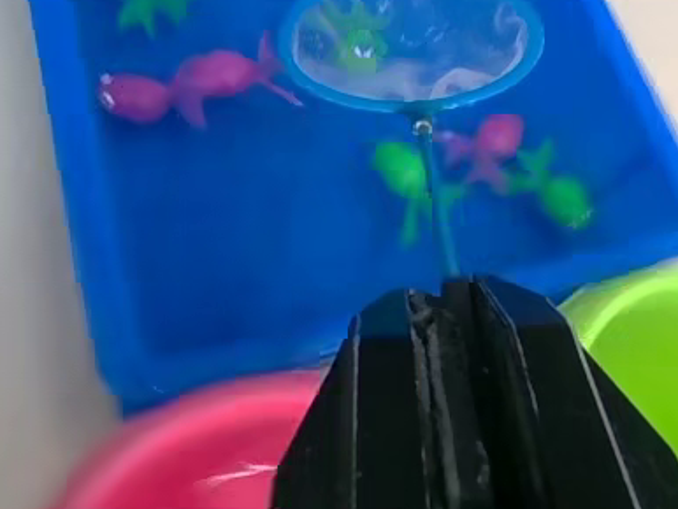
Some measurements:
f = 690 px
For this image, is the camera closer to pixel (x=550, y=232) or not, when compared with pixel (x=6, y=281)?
no
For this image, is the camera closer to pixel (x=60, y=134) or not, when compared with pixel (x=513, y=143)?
yes
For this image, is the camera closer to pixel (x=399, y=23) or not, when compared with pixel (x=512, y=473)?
no
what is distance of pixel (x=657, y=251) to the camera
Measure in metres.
approximately 0.225 metres
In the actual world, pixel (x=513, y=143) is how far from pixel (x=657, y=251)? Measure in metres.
approximately 0.079 metres
